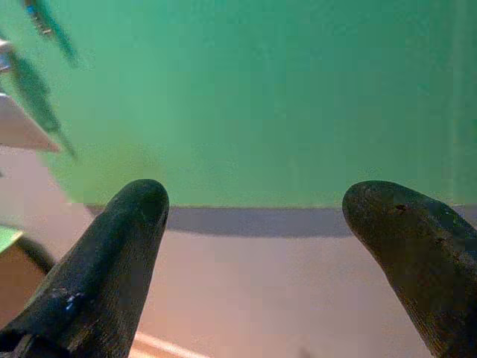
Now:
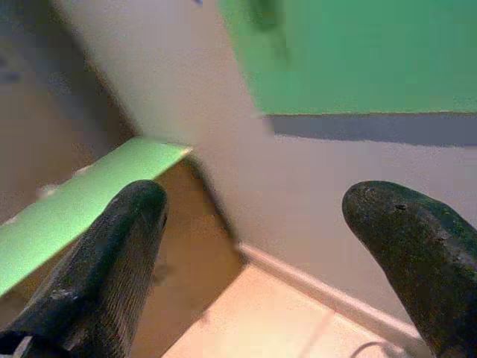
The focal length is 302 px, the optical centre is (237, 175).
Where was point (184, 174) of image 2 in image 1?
[16, 261]
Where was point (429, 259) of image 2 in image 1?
on the gripper
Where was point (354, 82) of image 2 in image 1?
[129, 174]
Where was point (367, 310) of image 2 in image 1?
out of view
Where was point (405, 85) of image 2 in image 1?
[163, 178]
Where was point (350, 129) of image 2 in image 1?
hidden
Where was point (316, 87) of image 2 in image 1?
[105, 177]
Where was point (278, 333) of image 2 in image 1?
out of view
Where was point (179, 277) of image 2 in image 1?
out of view
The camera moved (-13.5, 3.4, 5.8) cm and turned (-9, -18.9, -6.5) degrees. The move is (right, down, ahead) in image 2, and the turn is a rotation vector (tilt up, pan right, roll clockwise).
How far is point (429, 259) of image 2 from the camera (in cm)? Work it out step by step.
In image 1: it moves with the camera, so can't triangulate
Depth ≈ 6.8 cm
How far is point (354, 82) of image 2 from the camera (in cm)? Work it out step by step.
In image 1: (129, 174)
Lens distortion: small
With the camera's turn undone = (129, 174) rotated by (9, 18.9, 6.5) degrees = (236, 121)
Shift in x = 236 - 354 = -118 px
Pixels from centre = 236 - 237 = -1 px
Depth = (focal length × move right - pixels from centre × move ahead) / shift = (302 × (-13.5) - (-1) × 5.8) / (-118) = (-4077 - (-5.8)) / (-118) = -4071.2 / (-118) = 34.5 cm
